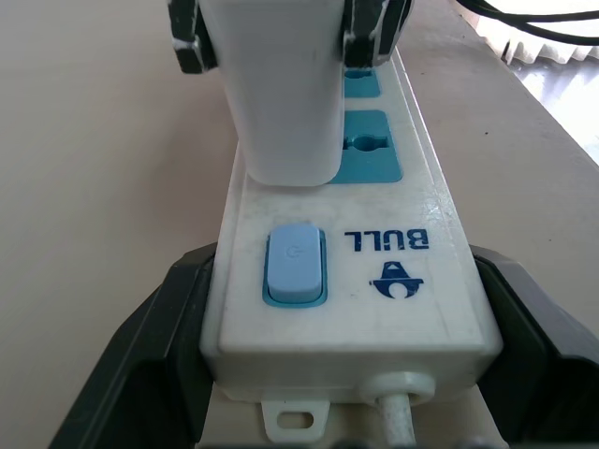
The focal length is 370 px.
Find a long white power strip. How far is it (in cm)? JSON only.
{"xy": [377, 346], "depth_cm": 6.7}
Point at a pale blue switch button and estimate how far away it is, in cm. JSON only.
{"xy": [294, 266], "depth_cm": 7.8}
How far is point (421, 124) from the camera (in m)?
0.115
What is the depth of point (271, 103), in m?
0.074
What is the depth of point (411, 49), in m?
0.223
